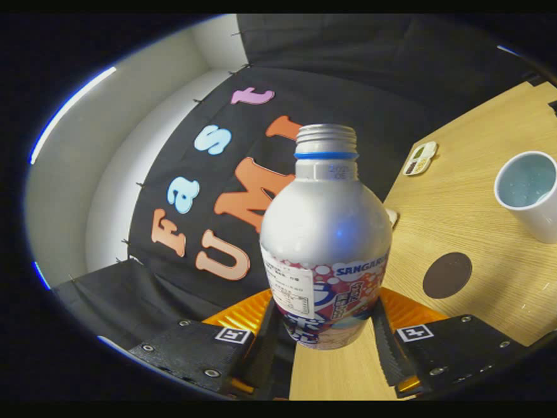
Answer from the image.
The bottle at (324, 233) vs the point at (420, 158): is the first one farther from the camera? Return a boolean. -> false
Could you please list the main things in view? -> Bottle, gripper, cup, dark disc, table, letters, black curtain
What's the camera's distance to the point at (447, 275), in centimeters? Just the number. -> 17.4
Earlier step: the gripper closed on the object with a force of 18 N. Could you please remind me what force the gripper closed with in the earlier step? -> 18 N
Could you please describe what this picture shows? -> A fisheye view shows a gripper holding a silver metal bottle near a light wooden table, with colourful letters on a black curtain behind it.
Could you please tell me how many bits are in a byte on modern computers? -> Eight bits
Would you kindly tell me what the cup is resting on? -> The wooden table
